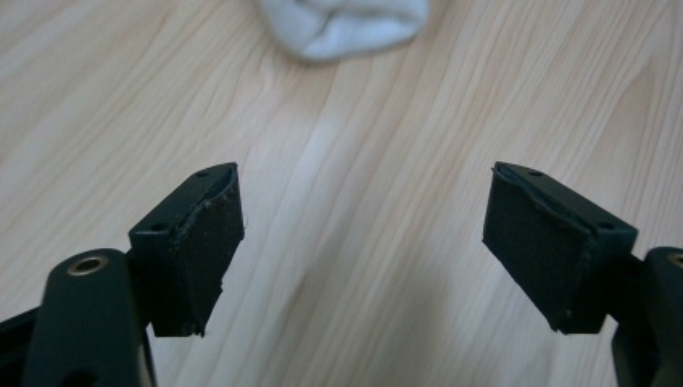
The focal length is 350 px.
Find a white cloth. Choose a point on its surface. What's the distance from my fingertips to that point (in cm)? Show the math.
Where the fingertips would meet: pixel (372, 200), depth: about 11.2 cm
White cloth: pixel (326, 29), depth: about 18.3 cm
Ahead = object depth - fingertip depth = 18.3 - 11.2 = 7.1 cm
Right of the fingertips: about -1.8 cm
Down from the fingertips: about -8.8 cm
Distance = sqrt(ahead^2 + right^2 + down^2) = sqrt(7.1^2 + (-1.8)^2 + (-8.8)^2) = 11.4 cm
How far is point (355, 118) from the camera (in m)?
0.159
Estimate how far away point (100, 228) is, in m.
0.140
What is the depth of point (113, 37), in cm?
18.7
